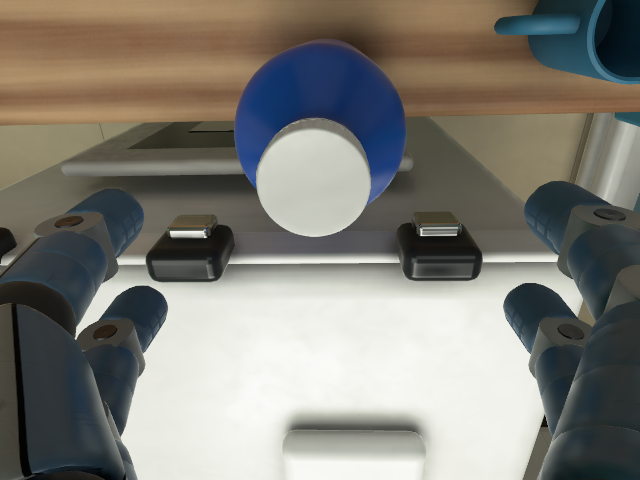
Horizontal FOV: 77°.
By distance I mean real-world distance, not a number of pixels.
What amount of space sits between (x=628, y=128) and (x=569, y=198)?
3.619 feet

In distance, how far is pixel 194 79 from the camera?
33.6cm

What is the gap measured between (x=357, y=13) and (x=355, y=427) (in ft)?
1.291

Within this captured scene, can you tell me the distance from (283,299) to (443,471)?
0.292 m

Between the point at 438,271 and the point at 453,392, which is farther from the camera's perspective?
the point at 453,392

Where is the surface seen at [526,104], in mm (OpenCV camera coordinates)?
(175, -115, 338)

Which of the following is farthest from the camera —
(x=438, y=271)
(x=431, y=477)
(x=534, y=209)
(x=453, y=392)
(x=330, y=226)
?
(x=431, y=477)

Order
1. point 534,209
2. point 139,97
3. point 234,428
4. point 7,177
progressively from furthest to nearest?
point 7,177 > point 234,428 > point 139,97 > point 534,209

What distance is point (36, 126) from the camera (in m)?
1.143

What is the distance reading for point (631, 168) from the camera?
3.485ft

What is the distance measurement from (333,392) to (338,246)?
0.159 metres

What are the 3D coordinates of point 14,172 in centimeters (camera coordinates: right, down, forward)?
(-92.6, -20.5, 121.0)

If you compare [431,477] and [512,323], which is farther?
[431,477]

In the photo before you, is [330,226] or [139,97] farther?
[139,97]

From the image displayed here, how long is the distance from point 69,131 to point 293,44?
1092mm

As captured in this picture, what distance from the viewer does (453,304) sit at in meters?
0.348

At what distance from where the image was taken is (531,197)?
12.1 cm

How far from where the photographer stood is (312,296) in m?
0.351

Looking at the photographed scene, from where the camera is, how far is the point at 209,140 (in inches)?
21.59

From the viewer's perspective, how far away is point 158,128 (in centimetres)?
63.0

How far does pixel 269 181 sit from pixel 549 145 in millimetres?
1205

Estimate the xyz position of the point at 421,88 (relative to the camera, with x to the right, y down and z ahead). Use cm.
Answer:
(8.5, -12.6, 33.3)

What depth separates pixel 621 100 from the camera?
333mm
